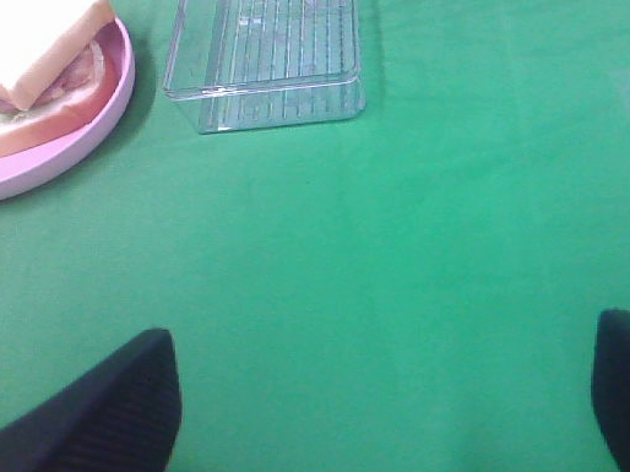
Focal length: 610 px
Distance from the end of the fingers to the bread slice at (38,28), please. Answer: approx. 42.5 centimeters
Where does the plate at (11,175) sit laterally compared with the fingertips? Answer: 22.9 centimeters left
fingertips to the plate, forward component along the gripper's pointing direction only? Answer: approx. 28.3 centimeters
